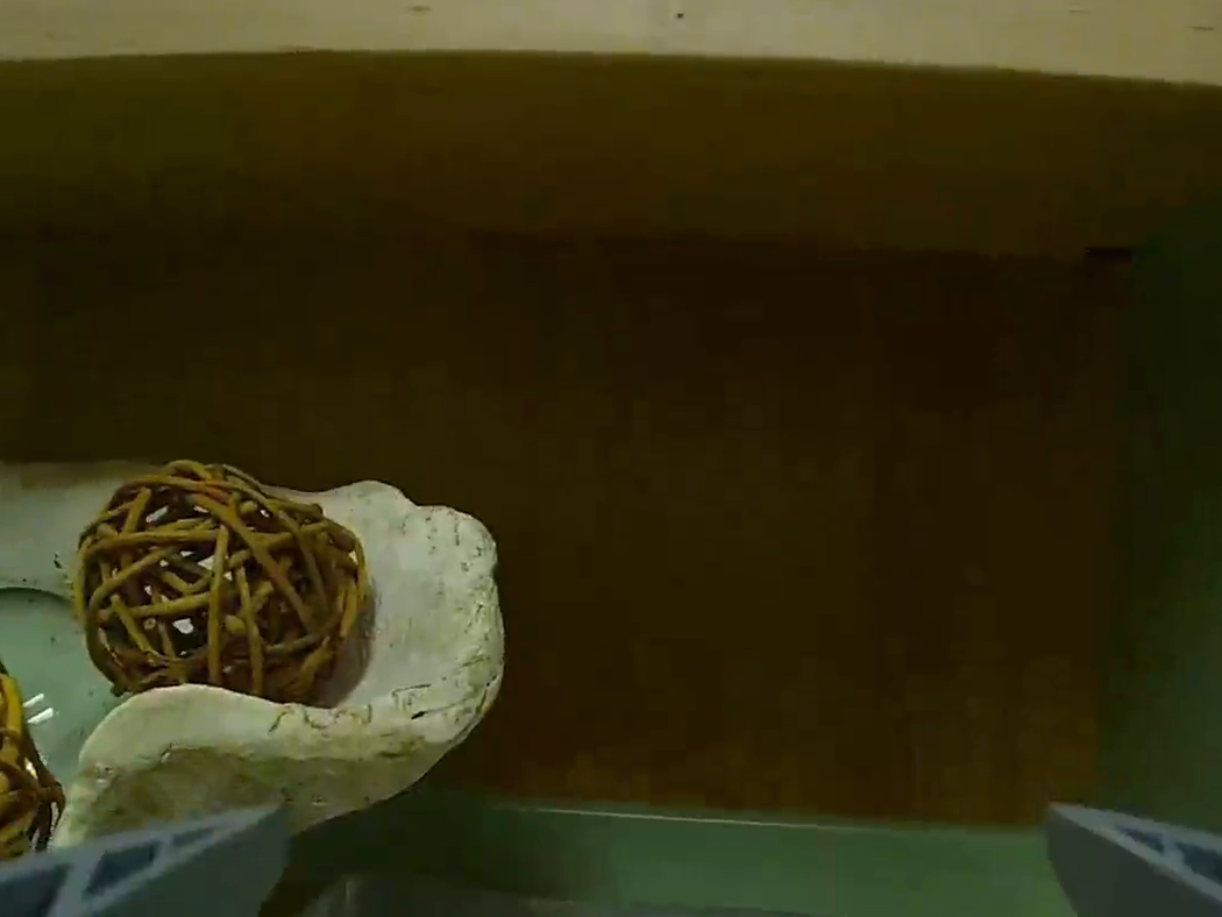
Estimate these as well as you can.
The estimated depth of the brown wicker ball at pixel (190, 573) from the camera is 31.1 centimetres.
